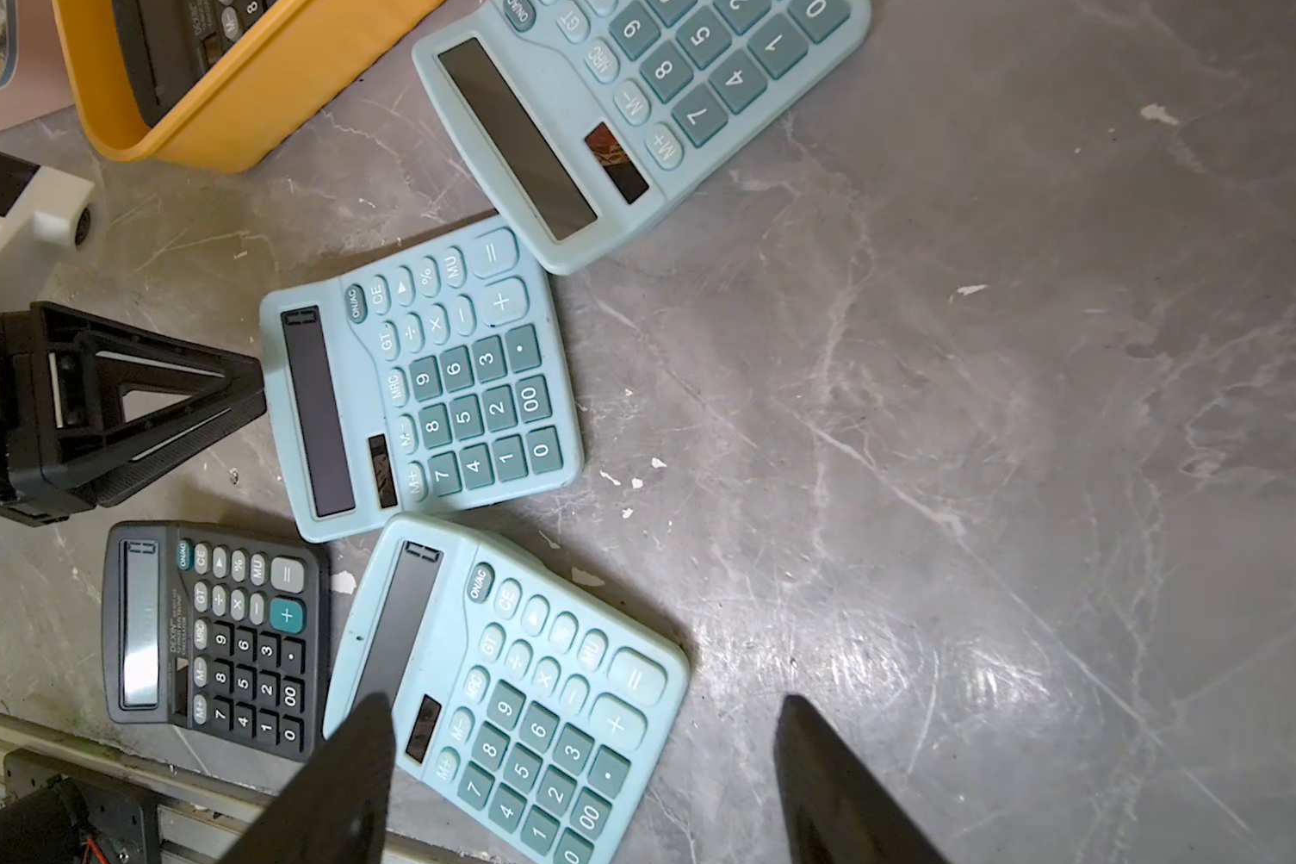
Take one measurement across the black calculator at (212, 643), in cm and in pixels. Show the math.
Actual size ≈ 12.0 cm
Edge pixels: (201, 730), (229, 528)
Size in the image = sqrt((229 - 201)^2 + (730 - 528)^2) = 204 px
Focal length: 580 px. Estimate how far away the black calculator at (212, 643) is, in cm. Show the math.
Distance from the camera = focal length * actual size / size in the image = 580 * 12.0 / 204 = 34.1 cm
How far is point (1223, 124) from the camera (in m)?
0.18
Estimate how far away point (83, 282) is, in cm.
44.4
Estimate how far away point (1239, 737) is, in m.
0.18
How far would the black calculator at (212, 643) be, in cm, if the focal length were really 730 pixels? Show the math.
Distance from the camera = focal length * actual size / size in the image = 730 * 12.0 / 204 = 42.9 cm
